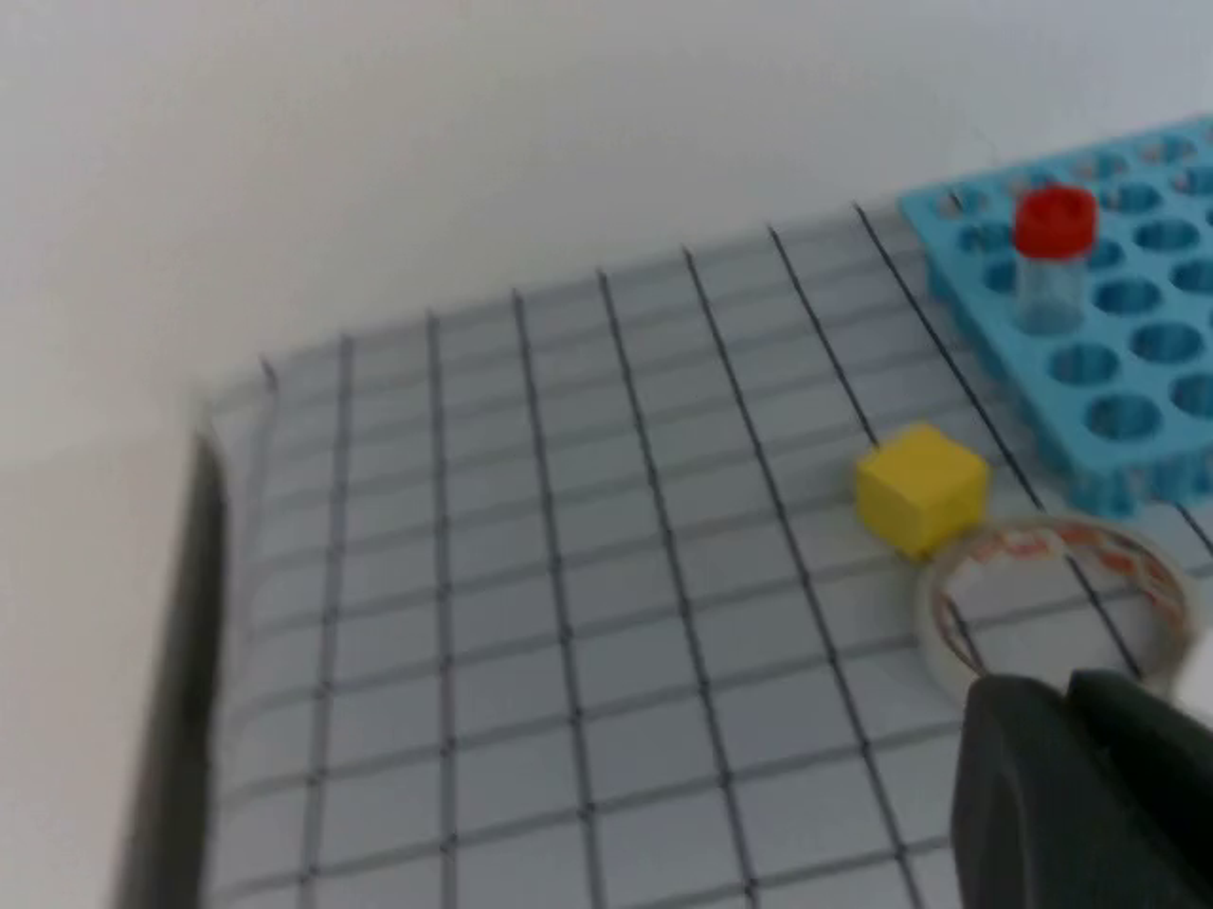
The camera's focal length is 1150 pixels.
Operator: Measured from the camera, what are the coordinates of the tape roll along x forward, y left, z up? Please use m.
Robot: [0.452, -0.164, -0.028]
